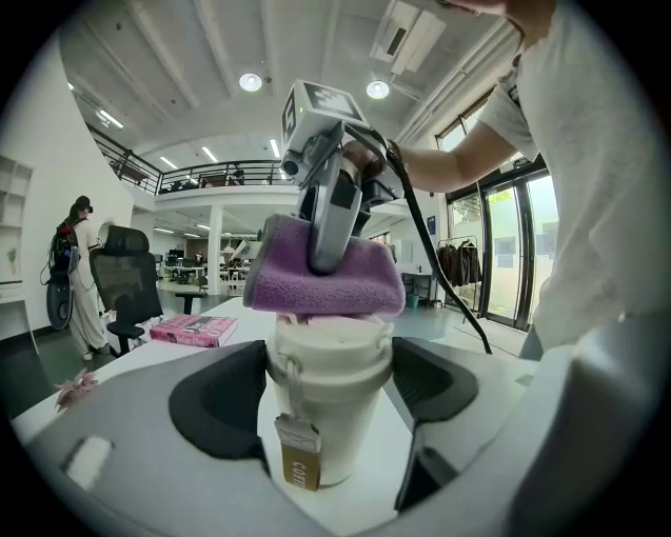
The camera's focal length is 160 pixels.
[request] Between the surface at (x=362, y=306) and the surface at (x=186, y=276), what's closest to the camera?
[reply] surface at (x=362, y=306)
[request] What's the z-distance of the surface at (x=251, y=185) from the camera (meters)? No need to be exact.
[reply] 3.4
[request] delta depth the surface at (x=196, y=173) vs the surface at (x=328, y=132) (meters)? No need to be exact.
[reply] 3.3
[request] what is distance of the surface at (x=396, y=222) to the camera
Use meters. No need to be exact.
[reply] 5.1
[request] How far away does the surface at (x=199, y=341) sit from the point where this was shot (meters)? No need to be exact.
[reply] 0.3
[request] If you measured straight from the surface at (x=362, y=306) to the surface at (x=196, y=173) with a ruler, what would you get (meters)? No need to be exact.
[reply] 6.1
[request] If I drew a straight line from the surface at (x=396, y=222) to the surface at (x=186, y=276), how long would it be (meters)? No need to be exact.
[reply] 8.7
